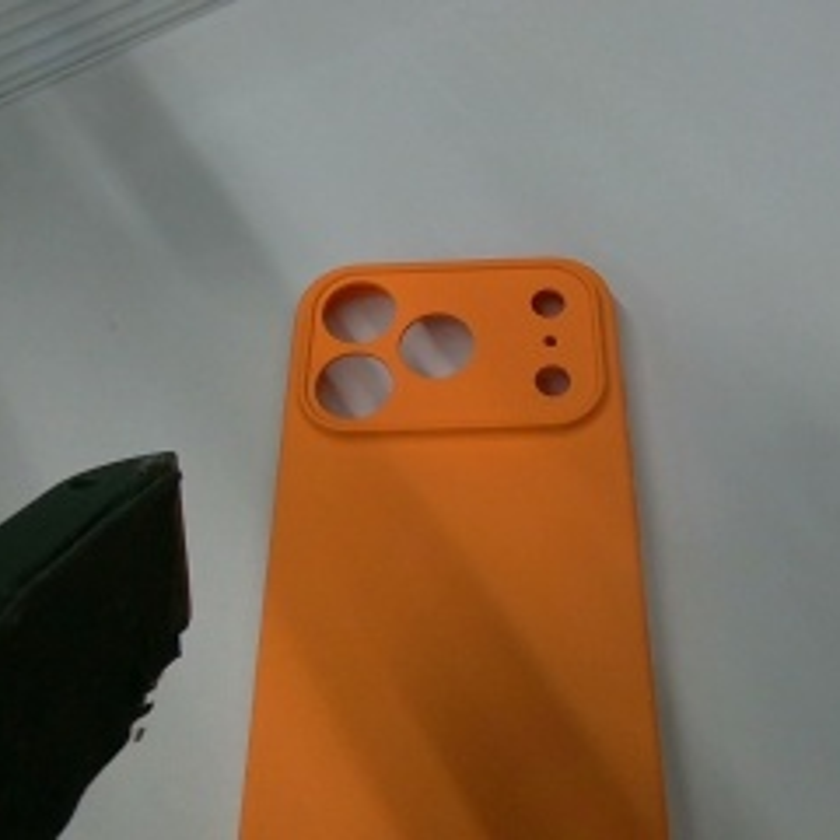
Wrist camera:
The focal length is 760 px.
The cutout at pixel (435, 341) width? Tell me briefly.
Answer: Just about 0.016m.
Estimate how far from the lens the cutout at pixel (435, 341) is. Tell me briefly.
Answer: Roughly 0.175m from the viewpoint.
